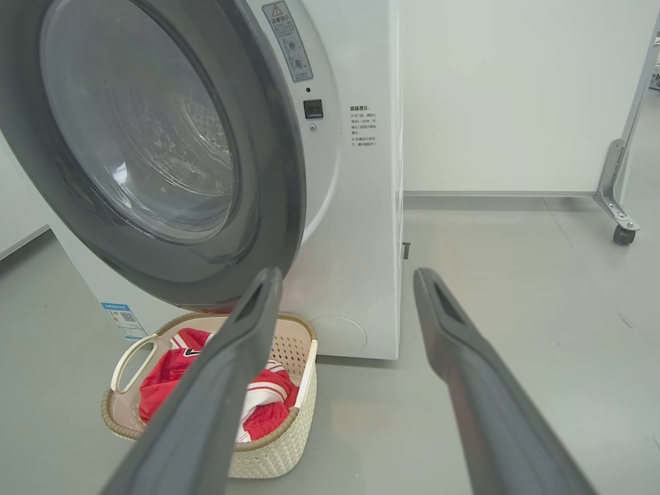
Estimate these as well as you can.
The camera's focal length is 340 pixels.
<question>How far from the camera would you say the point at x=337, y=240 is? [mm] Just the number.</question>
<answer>479</answer>
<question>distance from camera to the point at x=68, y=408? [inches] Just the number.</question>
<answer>24.2</answer>
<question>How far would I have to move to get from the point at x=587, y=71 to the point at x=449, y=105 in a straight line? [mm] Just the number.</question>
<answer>324</answer>
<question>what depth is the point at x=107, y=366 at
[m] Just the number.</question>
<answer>0.700</answer>
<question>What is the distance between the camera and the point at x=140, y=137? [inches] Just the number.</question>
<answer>19.8</answer>
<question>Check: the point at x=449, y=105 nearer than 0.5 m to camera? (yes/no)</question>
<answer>No.</answer>
